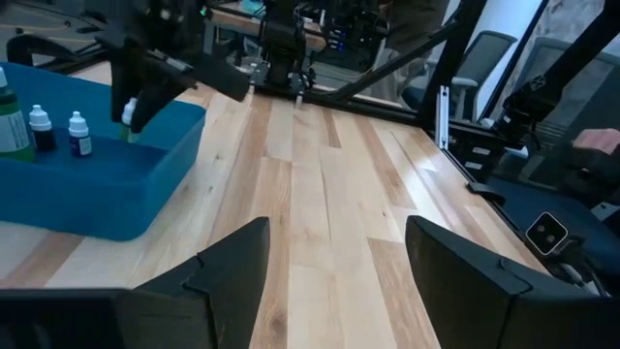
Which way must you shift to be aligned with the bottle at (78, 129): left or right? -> left
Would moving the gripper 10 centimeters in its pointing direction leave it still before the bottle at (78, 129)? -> yes
